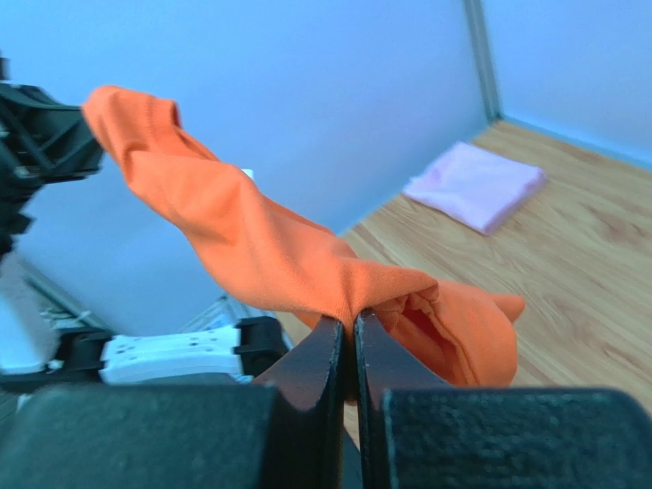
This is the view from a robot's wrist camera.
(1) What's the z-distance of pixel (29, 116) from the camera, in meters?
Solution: 0.432 m
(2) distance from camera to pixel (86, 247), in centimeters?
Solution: 80.3 cm
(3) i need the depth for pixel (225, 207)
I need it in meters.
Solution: 0.170 m
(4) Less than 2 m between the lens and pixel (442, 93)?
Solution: yep
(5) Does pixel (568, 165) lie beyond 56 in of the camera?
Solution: nope
